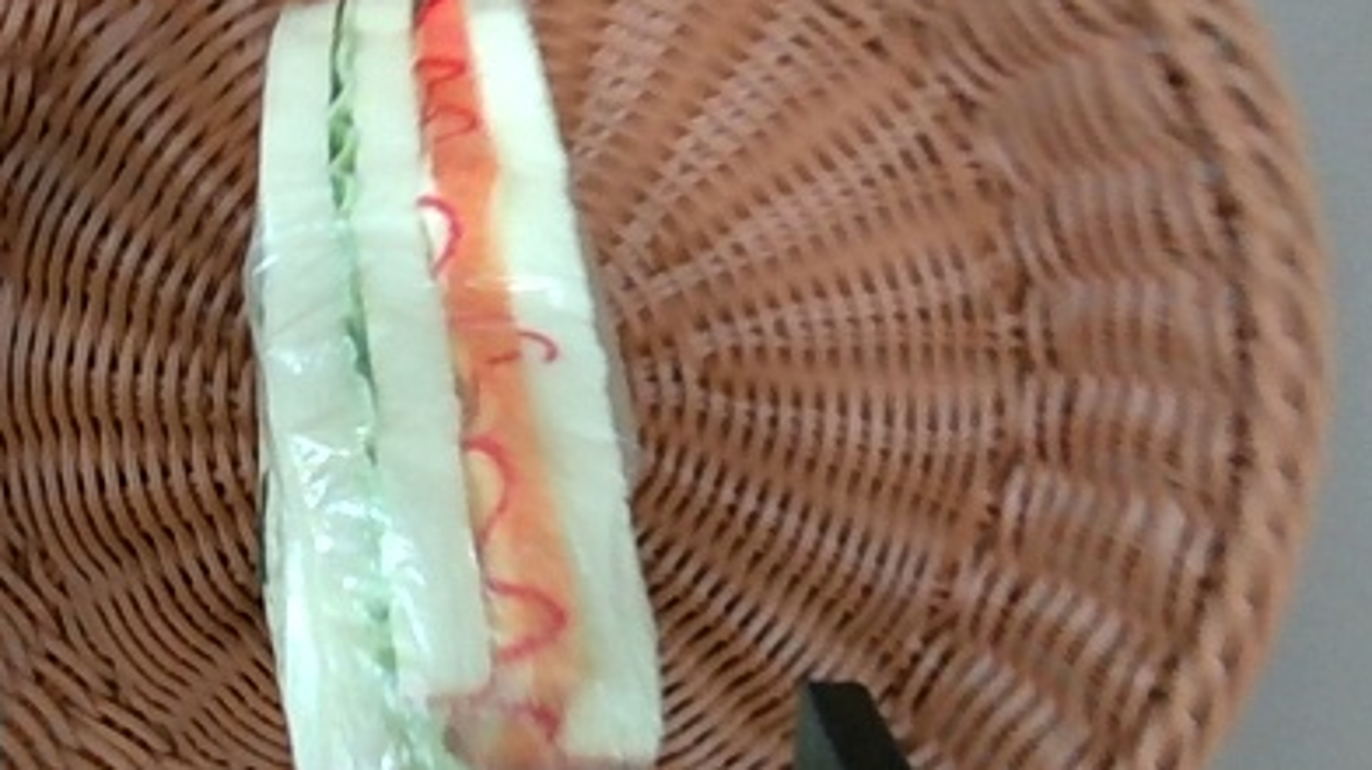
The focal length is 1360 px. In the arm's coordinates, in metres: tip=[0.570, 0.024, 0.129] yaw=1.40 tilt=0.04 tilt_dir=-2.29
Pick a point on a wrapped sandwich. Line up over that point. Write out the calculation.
Wrapped sandwich: at (446, 463)
Going straight down, the gripper lands at: (409, 684)
Offset right in the image ≈ 0.003 m
Offset up in the image ≈ 0.022 m
Image right, in the arm's axes = (cos(yaw), sin(yaw)) = (cos(1.40), sin(1.40)) = (0.170, 0.985)
Image up, in the arm's axes = (-sin(yaw), cos(yaw)) = (-0.985, 0.170)
Move = offset right × image right + offset up × image up = 0.003 × (0.170, 0.985) + 0.022 × (-0.985, 0.170) = (-0.021, 0.007) m
New position = tip + move = (0.570, 0.024) + (-0.021, 0.007) = (0.549, 0.031) m
Length of the move = √((-0.021)² + 0.007²) = 0.022 m
Already lined up (within 0.02 m)? 0.022 ≥ 0.02, so no
